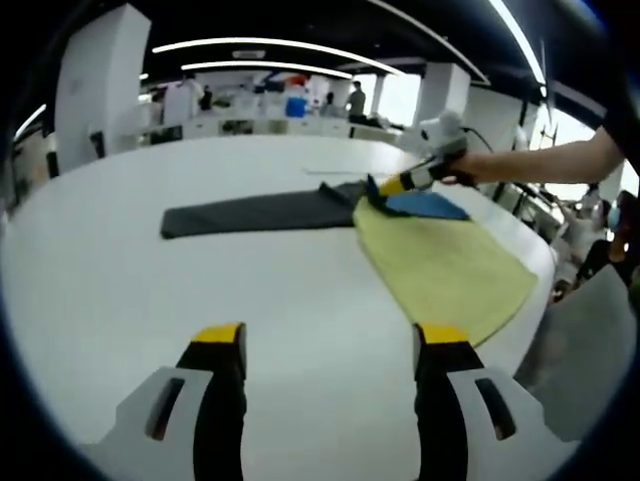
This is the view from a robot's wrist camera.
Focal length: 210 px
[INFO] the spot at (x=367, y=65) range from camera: 177.5 in
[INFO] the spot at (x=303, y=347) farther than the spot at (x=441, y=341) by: 3.3 in
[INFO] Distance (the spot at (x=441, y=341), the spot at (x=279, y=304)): 6.1 in
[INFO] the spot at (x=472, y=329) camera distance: 7.4 in
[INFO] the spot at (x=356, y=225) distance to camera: 13.4 in
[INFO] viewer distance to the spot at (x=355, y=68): 193.2 in
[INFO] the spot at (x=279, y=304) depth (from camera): 8.0 in
